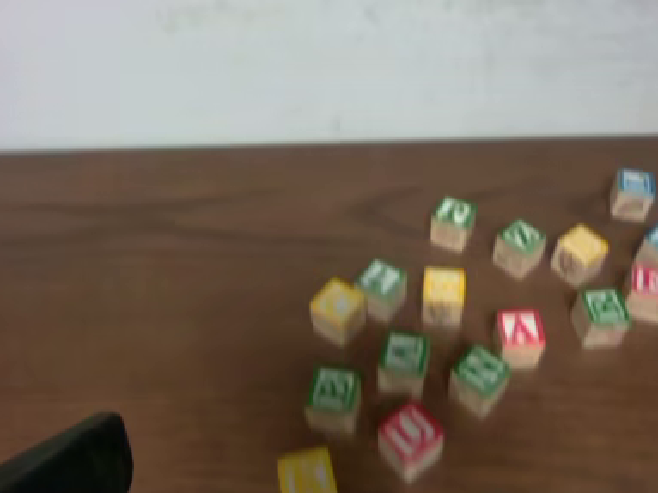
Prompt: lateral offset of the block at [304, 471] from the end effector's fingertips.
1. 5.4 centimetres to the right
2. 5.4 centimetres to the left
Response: 2

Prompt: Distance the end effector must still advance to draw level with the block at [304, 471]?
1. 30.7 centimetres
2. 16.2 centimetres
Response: 2

